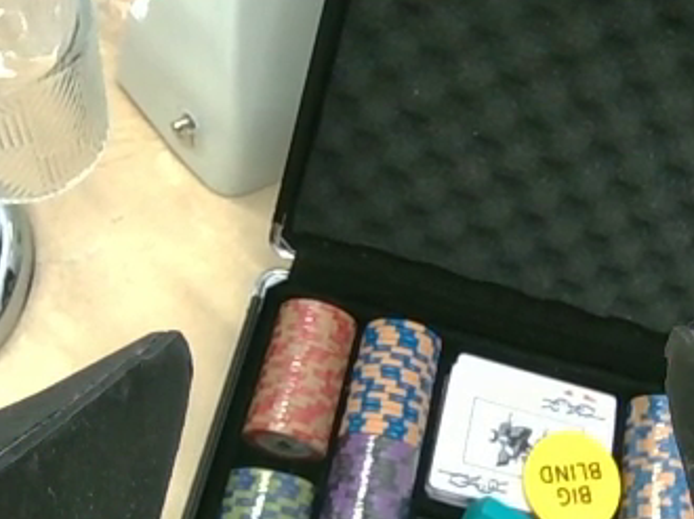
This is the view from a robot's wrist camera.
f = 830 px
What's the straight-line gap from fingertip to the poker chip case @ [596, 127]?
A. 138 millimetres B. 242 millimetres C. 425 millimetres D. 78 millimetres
B. 242 millimetres
